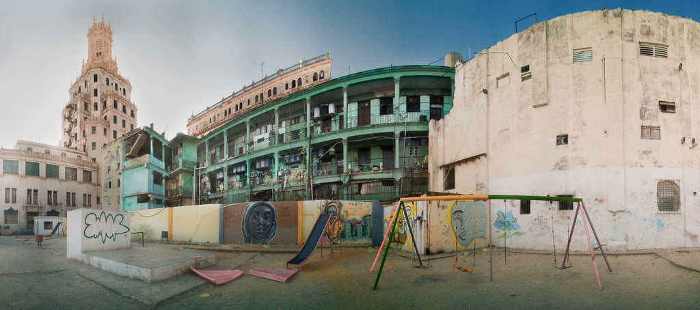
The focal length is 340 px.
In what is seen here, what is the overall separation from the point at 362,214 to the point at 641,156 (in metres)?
11.7

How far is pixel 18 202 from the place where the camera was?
1778 inches

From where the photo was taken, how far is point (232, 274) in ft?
29.1

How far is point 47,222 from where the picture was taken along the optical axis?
3472 centimetres

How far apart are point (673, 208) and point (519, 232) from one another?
5.62 m

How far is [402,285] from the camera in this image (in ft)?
26.3

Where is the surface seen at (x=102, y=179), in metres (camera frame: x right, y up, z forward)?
(-40.80, -4.00, 55.22)

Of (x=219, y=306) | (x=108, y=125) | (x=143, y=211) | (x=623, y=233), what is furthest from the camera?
(x=108, y=125)

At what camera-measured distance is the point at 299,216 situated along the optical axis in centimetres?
1653

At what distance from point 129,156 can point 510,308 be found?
46.3 meters

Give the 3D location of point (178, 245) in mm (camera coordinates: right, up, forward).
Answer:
(-8642, -4553, 16859)

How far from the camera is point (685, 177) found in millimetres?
13164

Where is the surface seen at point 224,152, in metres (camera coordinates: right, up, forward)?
(-13.15, 0.25, 35.16)

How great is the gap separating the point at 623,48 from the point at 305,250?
1470 centimetres

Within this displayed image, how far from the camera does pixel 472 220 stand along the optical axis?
14273mm

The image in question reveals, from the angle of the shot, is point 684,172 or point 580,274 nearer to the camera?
point 580,274

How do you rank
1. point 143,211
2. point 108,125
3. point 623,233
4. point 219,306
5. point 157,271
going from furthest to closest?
point 108,125 → point 143,211 → point 623,233 → point 157,271 → point 219,306

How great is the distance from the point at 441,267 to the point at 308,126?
1804 centimetres

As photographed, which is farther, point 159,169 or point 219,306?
point 159,169

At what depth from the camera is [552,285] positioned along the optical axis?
7.75 metres

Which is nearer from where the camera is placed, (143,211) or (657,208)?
(657,208)

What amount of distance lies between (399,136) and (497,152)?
8.71 meters

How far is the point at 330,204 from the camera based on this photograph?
53.4ft
